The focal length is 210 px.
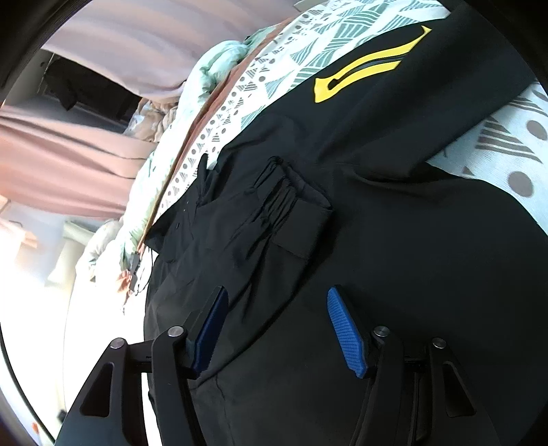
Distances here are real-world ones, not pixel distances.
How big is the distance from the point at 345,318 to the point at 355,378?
0.036 m

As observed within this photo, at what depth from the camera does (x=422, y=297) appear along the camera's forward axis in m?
0.080

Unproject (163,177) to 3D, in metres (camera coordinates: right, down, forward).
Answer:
(-0.443, -0.227, 0.726)

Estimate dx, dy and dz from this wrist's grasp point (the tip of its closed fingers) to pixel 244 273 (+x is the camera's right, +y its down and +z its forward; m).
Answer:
(-0.028, -0.006, 0.042)

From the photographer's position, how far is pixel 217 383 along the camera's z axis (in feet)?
0.520

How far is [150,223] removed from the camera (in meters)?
0.723

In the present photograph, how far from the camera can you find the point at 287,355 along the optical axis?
0.119m

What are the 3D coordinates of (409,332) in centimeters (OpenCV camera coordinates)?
(6.3, 4.6, 8.0)

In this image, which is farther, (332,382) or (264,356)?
(264,356)

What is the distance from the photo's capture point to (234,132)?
335 millimetres

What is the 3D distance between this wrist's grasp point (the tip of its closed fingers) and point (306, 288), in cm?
1.8

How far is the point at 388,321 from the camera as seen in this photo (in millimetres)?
89

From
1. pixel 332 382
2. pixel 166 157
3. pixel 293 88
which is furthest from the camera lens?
pixel 166 157

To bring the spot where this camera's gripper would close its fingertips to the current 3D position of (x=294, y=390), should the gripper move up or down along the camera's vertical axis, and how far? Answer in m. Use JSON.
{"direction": "down", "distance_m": 0.058}

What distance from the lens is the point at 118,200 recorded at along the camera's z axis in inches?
47.04

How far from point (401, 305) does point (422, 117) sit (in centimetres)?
10.5

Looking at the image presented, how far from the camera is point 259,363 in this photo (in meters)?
0.133

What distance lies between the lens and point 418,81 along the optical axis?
8.2 centimetres

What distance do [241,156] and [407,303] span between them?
247 millimetres

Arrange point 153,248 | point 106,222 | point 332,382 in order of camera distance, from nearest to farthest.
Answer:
1. point 332,382
2. point 153,248
3. point 106,222

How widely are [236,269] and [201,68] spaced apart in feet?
2.720

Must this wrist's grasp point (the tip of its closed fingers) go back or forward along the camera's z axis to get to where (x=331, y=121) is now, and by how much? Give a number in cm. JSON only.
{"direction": "forward", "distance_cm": 2.7}

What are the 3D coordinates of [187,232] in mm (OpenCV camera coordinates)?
(-142, -6, 316)

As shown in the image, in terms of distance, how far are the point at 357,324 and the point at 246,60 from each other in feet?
2.640

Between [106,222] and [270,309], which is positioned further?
[106,222]

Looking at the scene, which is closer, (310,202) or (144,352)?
(144,352)

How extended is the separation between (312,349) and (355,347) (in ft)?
0.149
